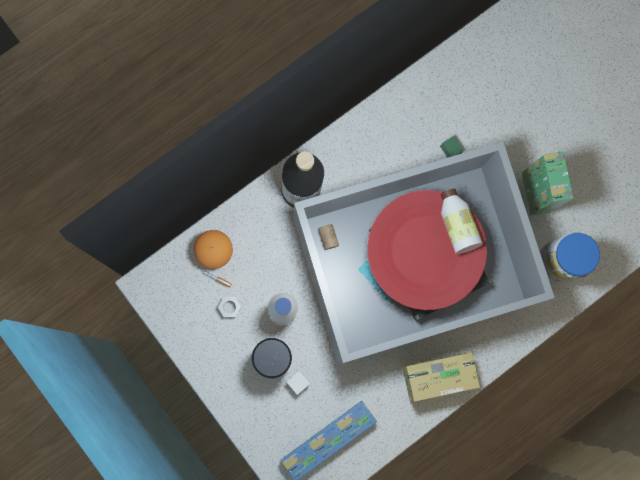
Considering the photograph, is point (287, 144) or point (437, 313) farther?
point (287, 144)

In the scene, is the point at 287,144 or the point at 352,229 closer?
the point at 352,229

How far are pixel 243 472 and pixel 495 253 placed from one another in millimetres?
1157

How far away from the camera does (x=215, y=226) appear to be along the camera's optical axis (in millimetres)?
2106

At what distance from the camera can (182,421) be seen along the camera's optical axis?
9.661 ft

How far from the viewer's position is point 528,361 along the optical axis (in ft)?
9.857

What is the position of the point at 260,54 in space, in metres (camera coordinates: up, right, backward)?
(0.530, -0.170, -3.081)

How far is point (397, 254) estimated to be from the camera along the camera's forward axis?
2.017 metres

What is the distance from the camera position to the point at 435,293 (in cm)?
200.8

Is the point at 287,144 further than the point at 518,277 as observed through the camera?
Yes

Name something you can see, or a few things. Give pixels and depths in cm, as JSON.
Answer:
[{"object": "box", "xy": [547, 183], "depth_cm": 197.6}, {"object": "cylinder", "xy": [328, 237], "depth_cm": 208.0}]

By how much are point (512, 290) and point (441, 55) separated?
49.2 cm

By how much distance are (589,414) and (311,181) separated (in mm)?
1442

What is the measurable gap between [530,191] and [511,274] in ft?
0.546

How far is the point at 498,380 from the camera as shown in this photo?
299.4 cm

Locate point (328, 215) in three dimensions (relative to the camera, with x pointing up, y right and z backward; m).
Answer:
(0.048, 0.017, -2.115)

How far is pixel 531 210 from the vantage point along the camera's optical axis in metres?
2.120

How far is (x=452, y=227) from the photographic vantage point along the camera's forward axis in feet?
6.449
